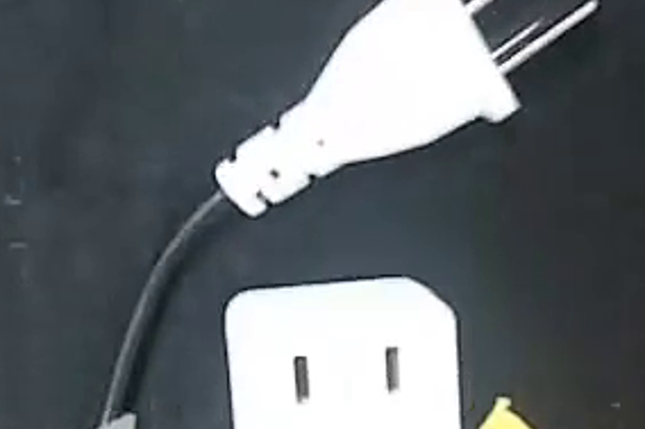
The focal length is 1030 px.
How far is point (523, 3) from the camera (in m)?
0.141
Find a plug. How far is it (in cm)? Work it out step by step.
Pixel: (414, 73)
Edges: (355, 26), (463, 123)
Span in pixels = sqrt((463 - 355)**2 + (123 - 26)**2) = 145 px
Real span ~ 1.9 cm
Depth = focal length * real span / span in pixels = 1030 * 1.9 / 145 = 13.5 cm
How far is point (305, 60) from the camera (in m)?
0.142
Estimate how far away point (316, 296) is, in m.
0.129
